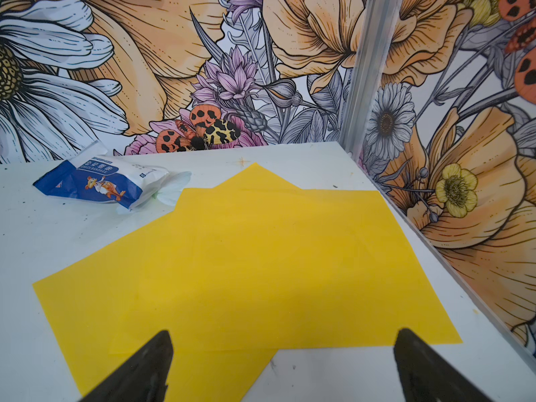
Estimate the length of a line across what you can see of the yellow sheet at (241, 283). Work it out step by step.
Real size ≈ 36.1 cm
Opposite edges: (54, 333), (406, 240)
Size in pixels = √((406 − 54)² + (333 − 240)²) = 364 px
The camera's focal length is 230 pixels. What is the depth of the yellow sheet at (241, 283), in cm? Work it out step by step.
Depth = focal length × real size ÷ size in pixels = 230 × 36.1 ÷ 364 = 22.8 cm
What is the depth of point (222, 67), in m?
0.364
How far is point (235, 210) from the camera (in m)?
0.303
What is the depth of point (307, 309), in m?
0.212
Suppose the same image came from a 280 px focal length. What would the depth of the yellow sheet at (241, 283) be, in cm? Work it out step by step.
Depth = focal length × real size ÷ size in pixels = 280 × 36.1 ÷ 364 = 27.8 cm
